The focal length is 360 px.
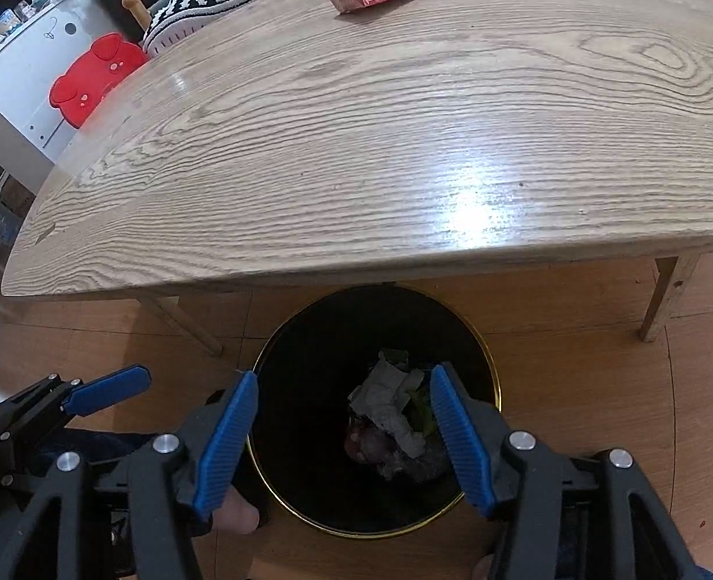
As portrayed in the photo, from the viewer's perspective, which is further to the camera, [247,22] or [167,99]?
[247,22]

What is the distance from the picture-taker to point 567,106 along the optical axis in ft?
0.466

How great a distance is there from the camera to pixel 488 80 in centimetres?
16.6

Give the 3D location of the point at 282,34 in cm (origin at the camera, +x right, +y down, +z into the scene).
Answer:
(-7.5, -26.5, 29.2)

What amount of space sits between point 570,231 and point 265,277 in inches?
5.20

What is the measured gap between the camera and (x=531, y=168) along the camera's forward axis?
0.134 m

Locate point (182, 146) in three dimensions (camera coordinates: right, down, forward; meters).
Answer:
(-0.139, -0.116, 0.244)

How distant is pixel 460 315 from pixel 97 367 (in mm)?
1023

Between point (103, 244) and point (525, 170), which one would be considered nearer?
point (525, 170)

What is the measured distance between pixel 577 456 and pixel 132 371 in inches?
21.76

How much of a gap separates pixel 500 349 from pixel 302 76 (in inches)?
18.37

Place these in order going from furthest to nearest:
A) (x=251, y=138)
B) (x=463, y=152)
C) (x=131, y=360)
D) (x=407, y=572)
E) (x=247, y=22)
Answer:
(x=131, y=360), (x=407, y=572), (x=247, y=22), (x=251, y=138), (x=463, y=152)

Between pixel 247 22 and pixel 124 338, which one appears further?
pixel 124 338

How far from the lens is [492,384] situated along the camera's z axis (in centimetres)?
27.0

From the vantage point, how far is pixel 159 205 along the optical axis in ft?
0.710

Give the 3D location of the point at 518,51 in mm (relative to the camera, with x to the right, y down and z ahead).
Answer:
(106, -152, 171)

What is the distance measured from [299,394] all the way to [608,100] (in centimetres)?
41.9

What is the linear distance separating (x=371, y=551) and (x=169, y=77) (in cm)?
75.6

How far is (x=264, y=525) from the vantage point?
0.510 m

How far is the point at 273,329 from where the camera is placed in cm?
67.4

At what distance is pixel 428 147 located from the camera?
0.157 metres

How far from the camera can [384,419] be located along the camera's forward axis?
0.459 metres

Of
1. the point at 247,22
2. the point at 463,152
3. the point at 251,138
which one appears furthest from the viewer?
the point at 247,22
